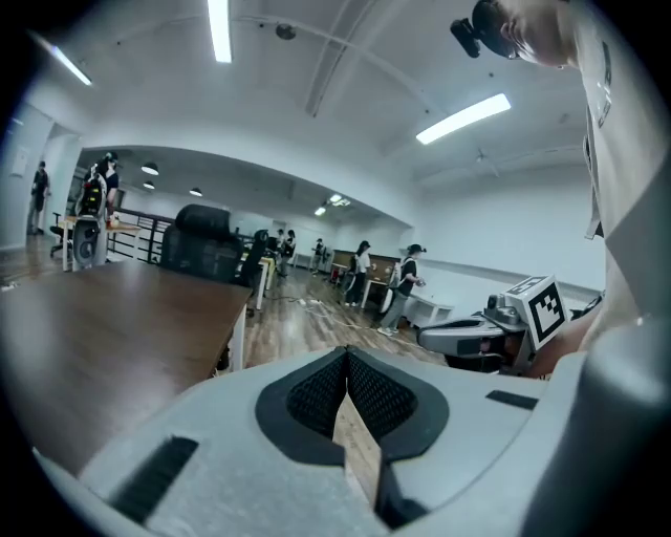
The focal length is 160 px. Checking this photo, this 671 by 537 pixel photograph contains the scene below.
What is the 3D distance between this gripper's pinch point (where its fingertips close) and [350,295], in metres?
3.69

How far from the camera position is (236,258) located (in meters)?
0.81

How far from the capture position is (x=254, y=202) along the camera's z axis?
169.42 inches

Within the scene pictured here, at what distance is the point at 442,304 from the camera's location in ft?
7.46

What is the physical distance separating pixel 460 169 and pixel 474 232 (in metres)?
1.22

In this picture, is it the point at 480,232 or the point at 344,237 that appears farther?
the point at 344,237

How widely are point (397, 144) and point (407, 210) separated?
1.36 m

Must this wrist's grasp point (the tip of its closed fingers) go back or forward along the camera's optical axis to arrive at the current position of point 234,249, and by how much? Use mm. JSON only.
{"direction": "forward", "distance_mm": 692}

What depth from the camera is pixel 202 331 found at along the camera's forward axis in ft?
1.13

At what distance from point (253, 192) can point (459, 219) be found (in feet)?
17.73

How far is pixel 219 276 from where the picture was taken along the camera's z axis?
0.77 m

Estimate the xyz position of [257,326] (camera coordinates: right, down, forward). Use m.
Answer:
(-1.012, 0.696, 1.712)

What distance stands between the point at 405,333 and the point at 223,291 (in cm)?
292.0

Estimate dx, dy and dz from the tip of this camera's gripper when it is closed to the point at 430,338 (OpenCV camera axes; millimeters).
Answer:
(101, 32, 62)

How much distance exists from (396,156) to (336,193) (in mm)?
1466

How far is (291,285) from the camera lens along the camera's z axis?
13.071 ft

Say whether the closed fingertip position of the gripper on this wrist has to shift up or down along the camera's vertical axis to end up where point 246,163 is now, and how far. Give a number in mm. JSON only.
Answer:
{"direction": "up", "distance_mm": 1752}

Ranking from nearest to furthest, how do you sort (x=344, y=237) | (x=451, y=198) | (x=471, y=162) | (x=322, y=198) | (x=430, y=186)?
(x=471, y=162)
(x=451, y=198)
(x=430, y=186)
(x=322, y=198)
(x=344, y=237)

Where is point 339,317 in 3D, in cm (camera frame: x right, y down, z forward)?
(-4.8, 87.0, 277.1)

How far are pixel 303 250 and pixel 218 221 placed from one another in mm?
4327

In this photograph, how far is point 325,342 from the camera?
1839 millimetres

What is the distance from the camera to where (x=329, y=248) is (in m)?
5.15

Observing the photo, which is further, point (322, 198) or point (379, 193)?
point (322, 198)

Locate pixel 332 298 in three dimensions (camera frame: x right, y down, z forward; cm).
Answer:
(-22.1, 73.4, 387.5)

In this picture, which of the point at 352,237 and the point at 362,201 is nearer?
the point at 362,201

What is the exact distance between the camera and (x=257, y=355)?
125.2cm

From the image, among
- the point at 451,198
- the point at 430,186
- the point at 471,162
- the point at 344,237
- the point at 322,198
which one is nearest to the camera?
the point at 471,162
